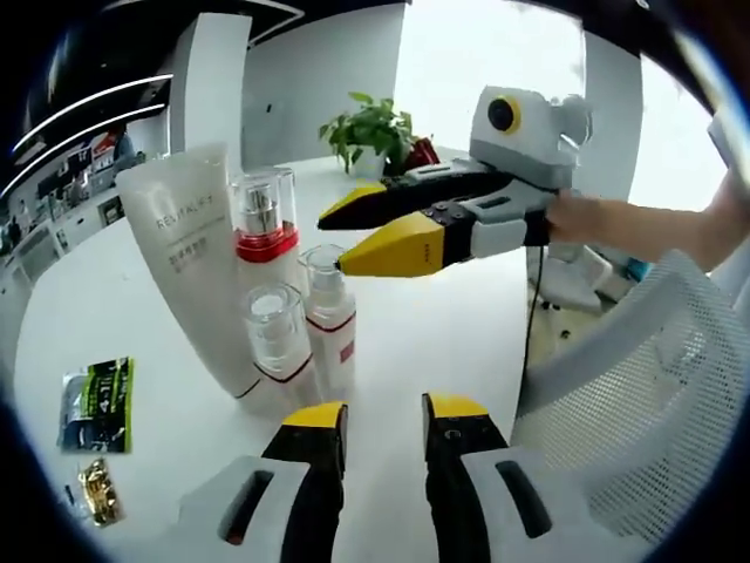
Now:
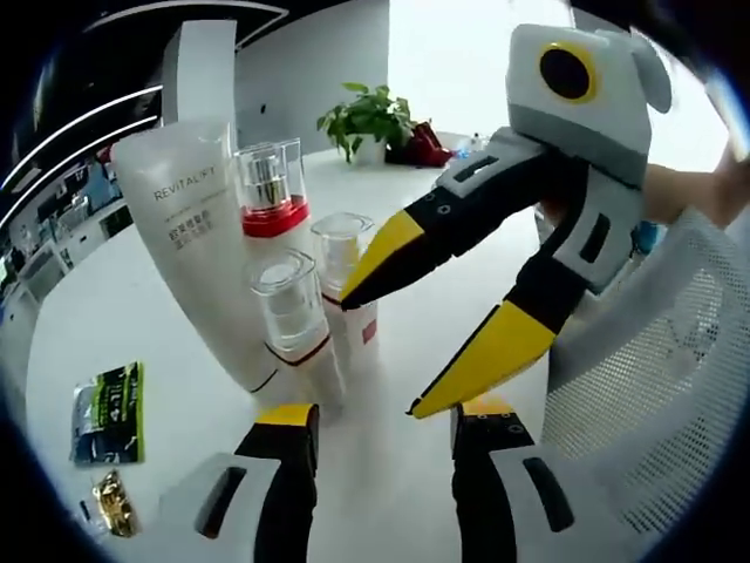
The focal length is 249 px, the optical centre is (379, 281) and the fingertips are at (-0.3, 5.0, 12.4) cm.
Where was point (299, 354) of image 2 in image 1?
[286, 374]
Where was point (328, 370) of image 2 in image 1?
[310, 385]
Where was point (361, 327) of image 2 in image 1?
[339, 349]
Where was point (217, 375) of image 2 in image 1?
[203, 378]
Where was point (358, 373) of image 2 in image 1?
[335, 387]
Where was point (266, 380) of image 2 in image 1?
[250, 388]
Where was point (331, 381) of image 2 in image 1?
[312, 395]
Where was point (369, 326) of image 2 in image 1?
[347, 347]
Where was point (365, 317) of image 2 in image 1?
[342, 339]
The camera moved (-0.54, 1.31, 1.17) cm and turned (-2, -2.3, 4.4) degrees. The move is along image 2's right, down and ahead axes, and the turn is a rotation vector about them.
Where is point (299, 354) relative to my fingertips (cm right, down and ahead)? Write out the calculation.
In image 1: (286, 374)
Lens distortion: too large to triangulate
Depth ≈ 11.0 cm
Right of the camera ≈ -3.8 cm
Down from the camera ≈ 3.5 cm
From the fingertips = (right, down, depth) - fingertips = (-3.8, 3.5, 11.0) - (-0.3, 5.0, 12.4) = (-3.5, -1.5, -1.4) cm
Between the fingers? maybe
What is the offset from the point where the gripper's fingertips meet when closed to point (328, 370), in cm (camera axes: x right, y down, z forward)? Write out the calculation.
In image 1: (310, 385)
Lens distortion: too large to triangulate
Depth ≈ 13.1 cm
Right of the camera ≈ -2.9 cm
Down from the camera ≈ 4.9 cm
From the fingertips = (right, down, depth) - fingertips = (-2.9, 4.9, 13.1) - (-0.3, 5.0, 12.4) = (-2.6, -0.1, 0.7) cm
Between the fingers? maybe
